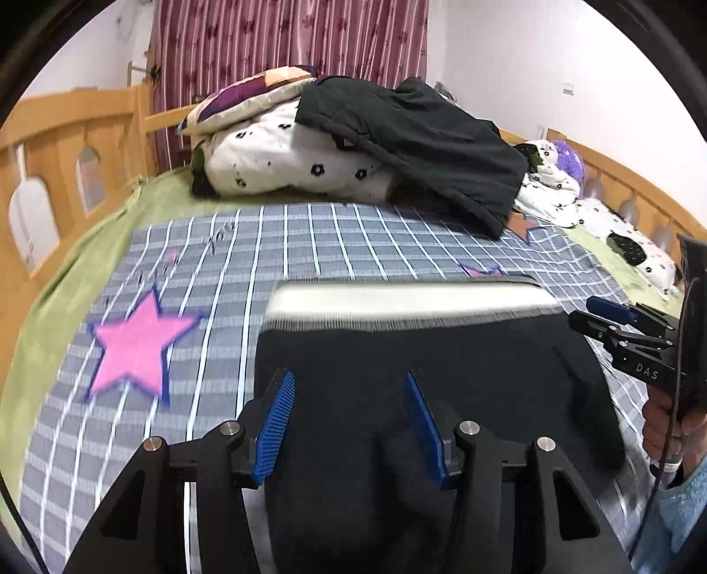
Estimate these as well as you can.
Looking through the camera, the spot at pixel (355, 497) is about 12 cm away.
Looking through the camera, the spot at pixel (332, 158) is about 47 cm away.
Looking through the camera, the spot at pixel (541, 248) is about 50 cm away.
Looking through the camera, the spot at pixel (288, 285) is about 23 cm away.
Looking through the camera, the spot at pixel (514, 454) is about 6 cm away.
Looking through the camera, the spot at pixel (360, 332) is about 21 cm away.
